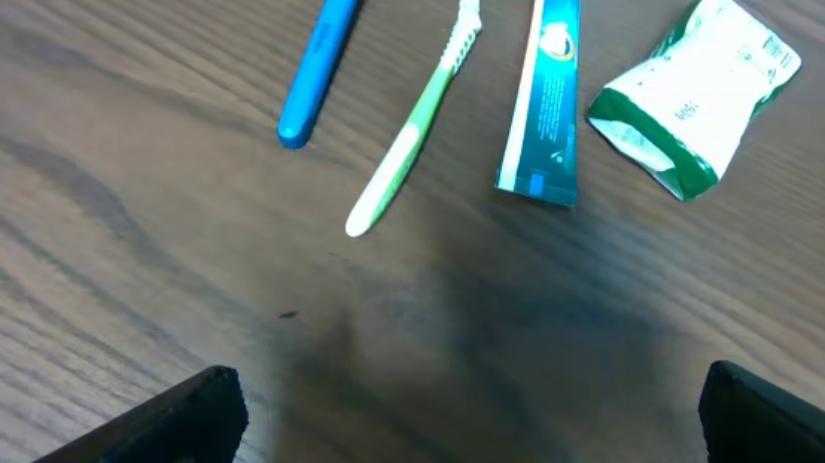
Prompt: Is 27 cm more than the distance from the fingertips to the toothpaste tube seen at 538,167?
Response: yes

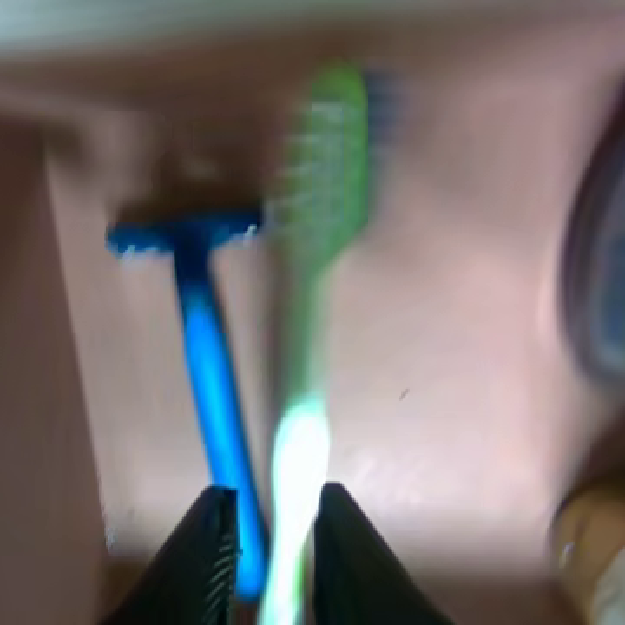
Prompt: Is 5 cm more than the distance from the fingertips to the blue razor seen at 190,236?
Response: no

